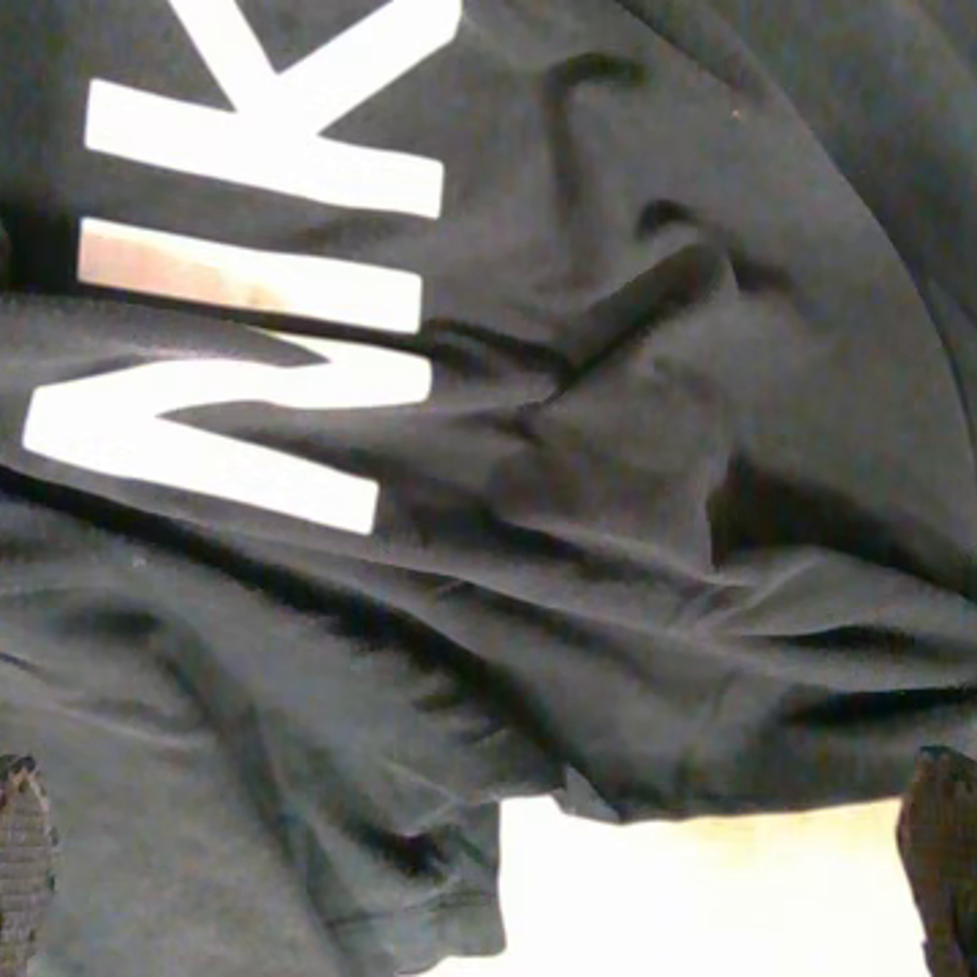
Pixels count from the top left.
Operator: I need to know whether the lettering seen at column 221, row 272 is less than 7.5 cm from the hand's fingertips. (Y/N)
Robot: N
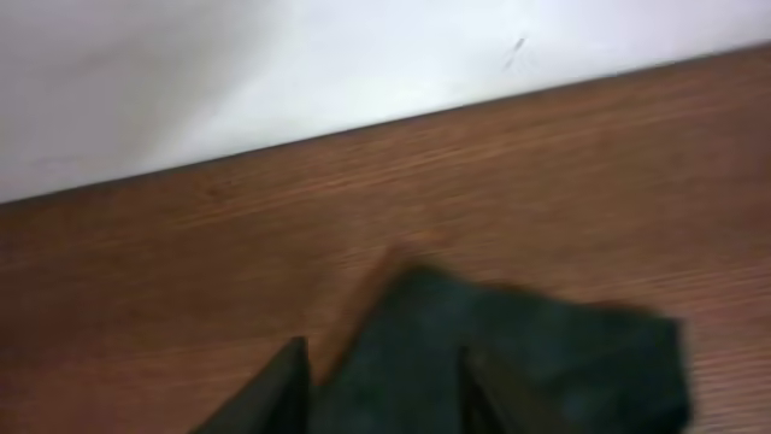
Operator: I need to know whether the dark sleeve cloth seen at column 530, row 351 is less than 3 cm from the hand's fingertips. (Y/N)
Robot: N
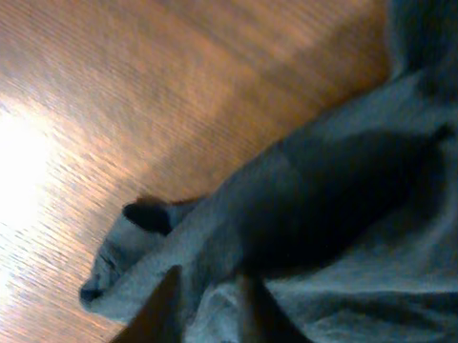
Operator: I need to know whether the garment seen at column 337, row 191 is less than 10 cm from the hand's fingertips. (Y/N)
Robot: Y
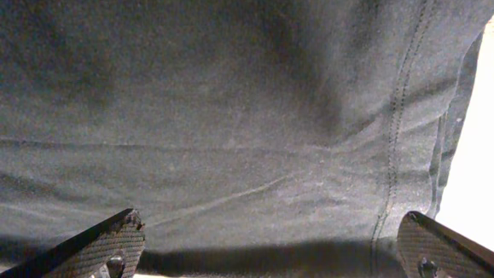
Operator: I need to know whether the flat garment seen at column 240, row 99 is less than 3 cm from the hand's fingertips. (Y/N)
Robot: N
